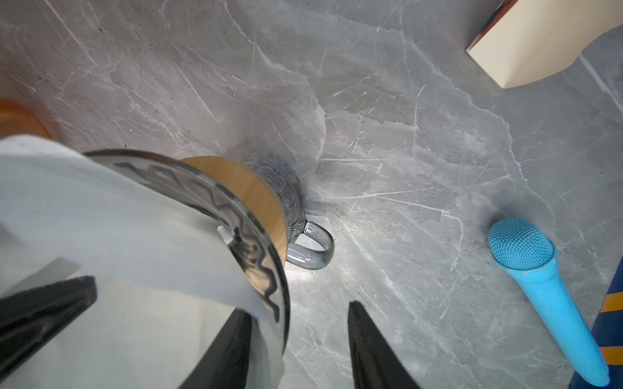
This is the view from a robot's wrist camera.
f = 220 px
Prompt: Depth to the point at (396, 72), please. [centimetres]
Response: Roughly 22.0 cm

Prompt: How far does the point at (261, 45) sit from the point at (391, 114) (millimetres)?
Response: Roughly 147 mm

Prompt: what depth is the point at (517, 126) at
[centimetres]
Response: Roughly 23.0 cm

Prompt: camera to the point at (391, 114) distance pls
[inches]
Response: Roughly 8.9 in

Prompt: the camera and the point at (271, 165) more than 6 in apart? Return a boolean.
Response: True

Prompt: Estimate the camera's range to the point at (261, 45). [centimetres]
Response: Roughly 21.6 cm

